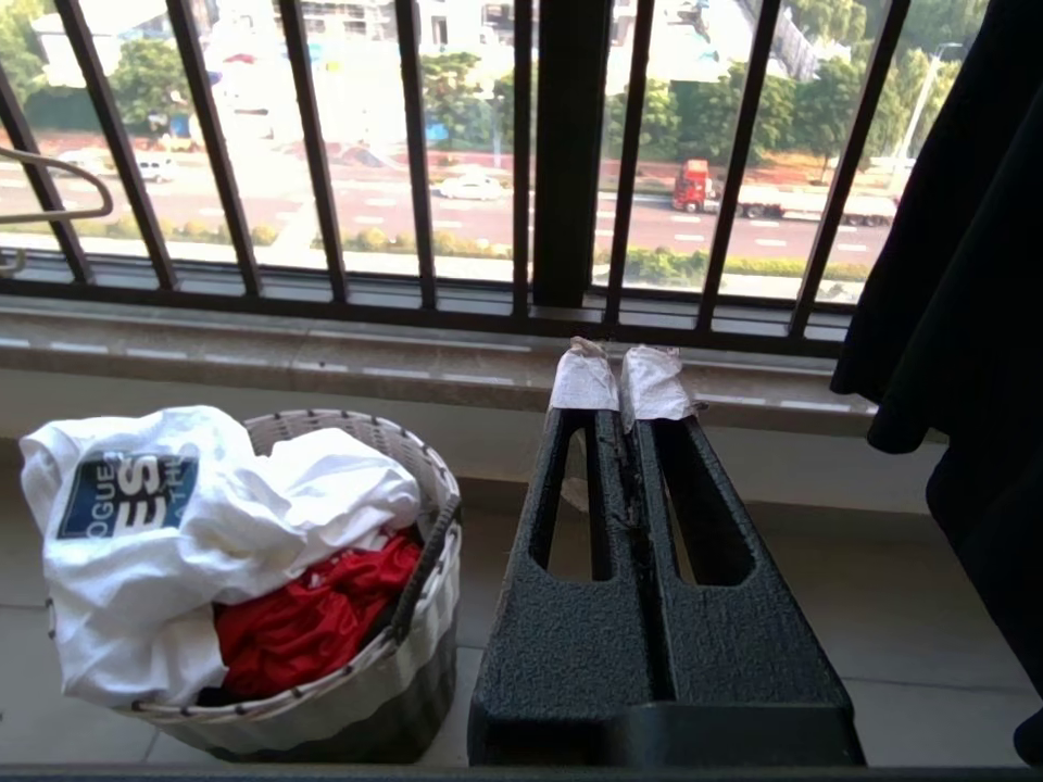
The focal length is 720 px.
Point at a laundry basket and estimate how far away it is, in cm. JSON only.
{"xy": [357, 718], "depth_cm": 64.3}
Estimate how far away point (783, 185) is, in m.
0.864
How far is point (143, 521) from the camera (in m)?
0.632
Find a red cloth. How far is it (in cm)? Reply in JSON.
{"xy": [294, 631], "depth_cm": 59.0}
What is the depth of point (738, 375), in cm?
97.4
